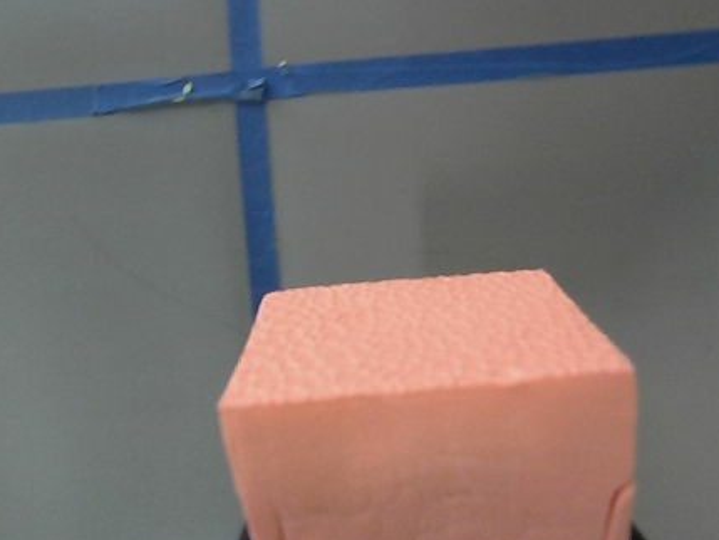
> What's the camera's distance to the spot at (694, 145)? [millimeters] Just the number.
230
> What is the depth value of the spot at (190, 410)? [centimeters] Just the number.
25.4
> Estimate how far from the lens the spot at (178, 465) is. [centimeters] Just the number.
25.7
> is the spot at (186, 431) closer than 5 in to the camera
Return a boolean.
False
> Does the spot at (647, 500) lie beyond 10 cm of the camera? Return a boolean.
True
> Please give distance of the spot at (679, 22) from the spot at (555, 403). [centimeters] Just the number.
15.6
